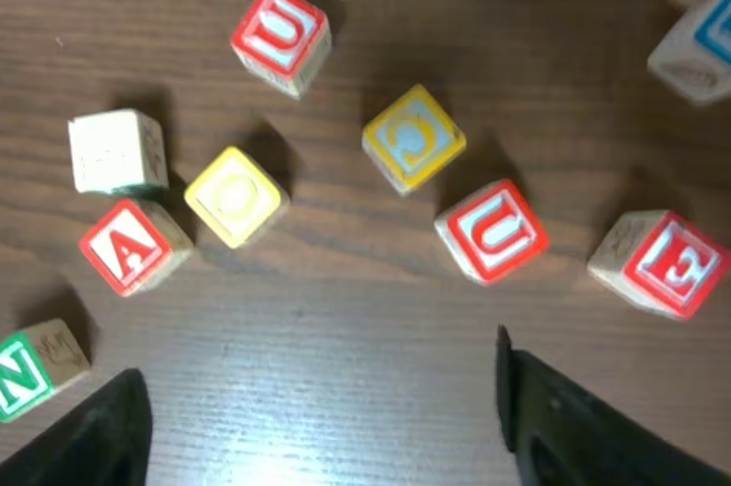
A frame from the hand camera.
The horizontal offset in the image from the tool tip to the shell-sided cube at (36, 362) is 11.6 cm to the left.
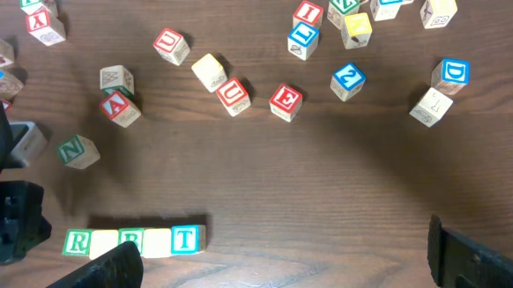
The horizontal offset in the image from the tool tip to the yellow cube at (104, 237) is 19.4 cm to the left.
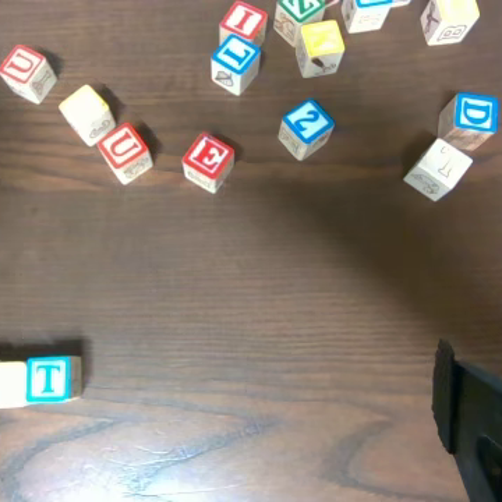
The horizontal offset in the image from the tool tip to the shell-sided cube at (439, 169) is 17.7 cm to the right.
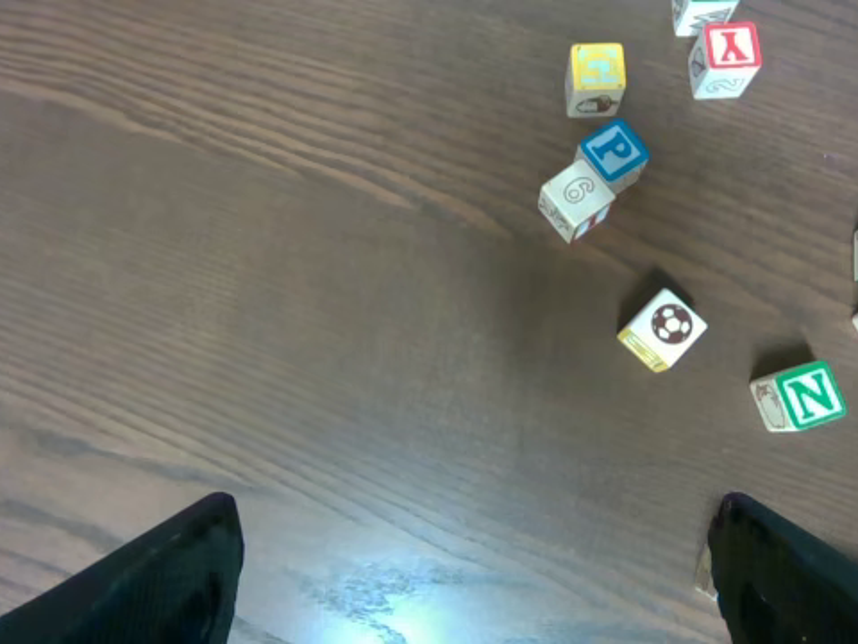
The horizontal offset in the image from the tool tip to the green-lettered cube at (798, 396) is 16.6 cm to the right.
